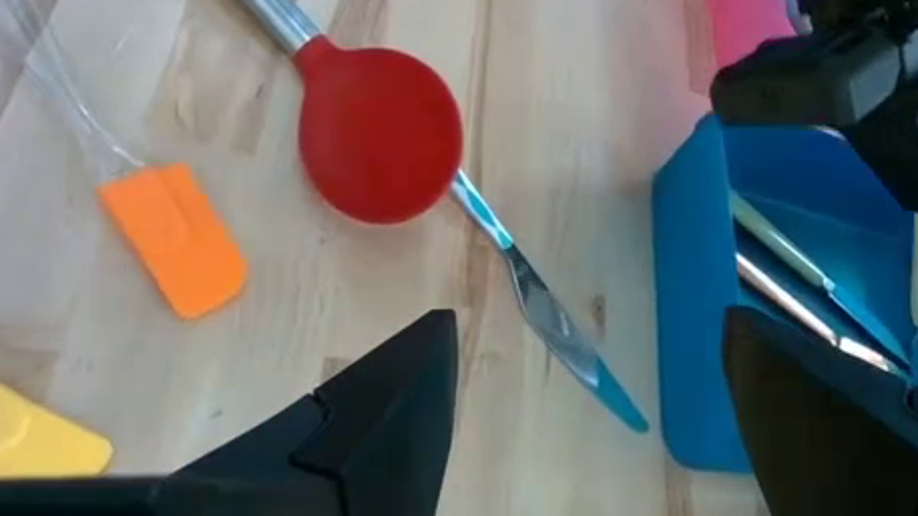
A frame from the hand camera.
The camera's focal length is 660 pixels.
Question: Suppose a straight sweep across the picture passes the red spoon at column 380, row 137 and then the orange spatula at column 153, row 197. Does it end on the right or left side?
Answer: Left

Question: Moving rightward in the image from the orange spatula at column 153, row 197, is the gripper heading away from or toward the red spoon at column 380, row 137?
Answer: Toward

